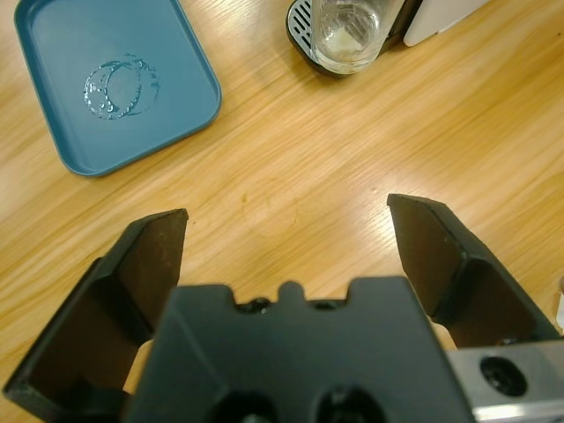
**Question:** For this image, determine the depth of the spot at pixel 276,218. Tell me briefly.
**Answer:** The distance from the camera to the spot at pixel 276,218 is 25.4cm.

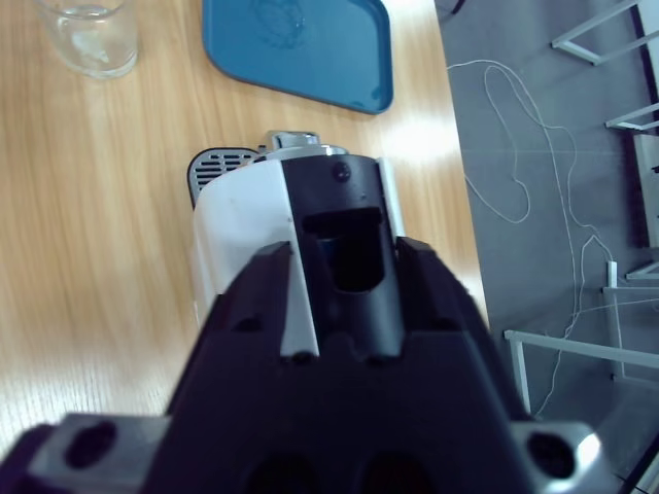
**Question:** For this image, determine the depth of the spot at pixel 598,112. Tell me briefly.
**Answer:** The distance from the camera to the spot at pixel 598,112 is 239.1cm.

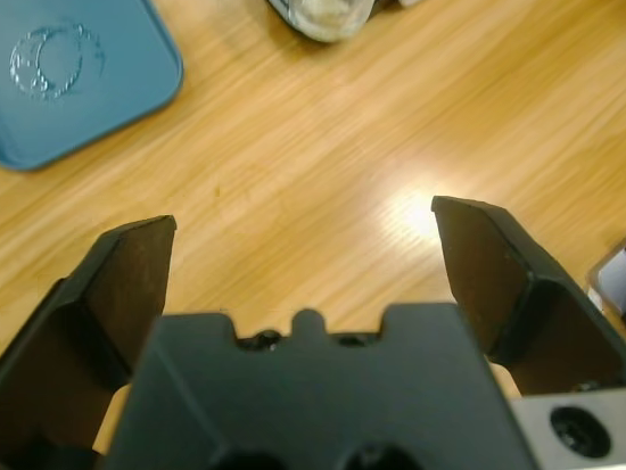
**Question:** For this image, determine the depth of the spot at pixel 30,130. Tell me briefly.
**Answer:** The distance from the camera to the spot at pixel 30,130 is 26.2cm.

